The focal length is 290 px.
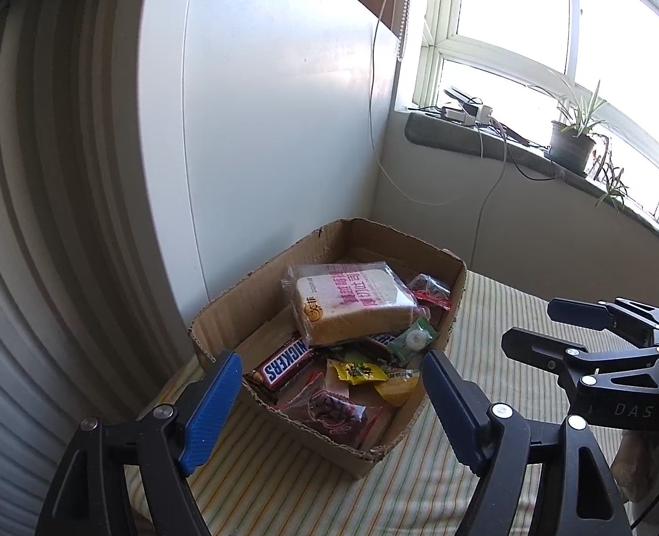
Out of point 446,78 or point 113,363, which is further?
point 446,78

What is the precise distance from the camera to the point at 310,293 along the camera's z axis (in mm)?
244

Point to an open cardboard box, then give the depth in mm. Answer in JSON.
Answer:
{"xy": [227, 304], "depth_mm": 226}

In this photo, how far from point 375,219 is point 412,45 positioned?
1.763 feet

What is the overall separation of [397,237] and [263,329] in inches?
7.64

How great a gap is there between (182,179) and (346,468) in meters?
0.23

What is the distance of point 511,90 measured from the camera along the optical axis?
3.152ft

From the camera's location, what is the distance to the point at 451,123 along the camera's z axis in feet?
1.93

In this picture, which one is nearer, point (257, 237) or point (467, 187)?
point (257, 237)

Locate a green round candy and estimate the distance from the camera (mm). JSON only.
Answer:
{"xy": [414, 339], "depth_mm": 238}

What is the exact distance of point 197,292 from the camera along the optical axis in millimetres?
224

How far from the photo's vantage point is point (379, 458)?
0.426 feet

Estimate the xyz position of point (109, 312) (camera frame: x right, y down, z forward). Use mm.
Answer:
(-260, 50, 259)

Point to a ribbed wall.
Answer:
(37,248)

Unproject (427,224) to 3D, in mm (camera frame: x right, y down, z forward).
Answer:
(263, -120, 734)

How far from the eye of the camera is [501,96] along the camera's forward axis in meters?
1.00

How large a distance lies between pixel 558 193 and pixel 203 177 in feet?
2.48

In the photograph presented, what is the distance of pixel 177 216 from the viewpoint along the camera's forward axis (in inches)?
7.10

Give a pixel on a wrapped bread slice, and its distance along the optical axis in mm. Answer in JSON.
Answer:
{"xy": [351, 304], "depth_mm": 239}

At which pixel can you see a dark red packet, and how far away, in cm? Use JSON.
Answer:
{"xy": [333, 410], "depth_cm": 17.2}

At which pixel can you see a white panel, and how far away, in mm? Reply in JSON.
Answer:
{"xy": [282, 133], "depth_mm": 277}

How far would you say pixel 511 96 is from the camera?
97.9 cm

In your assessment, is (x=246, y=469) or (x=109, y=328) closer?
(x=246, y=469)
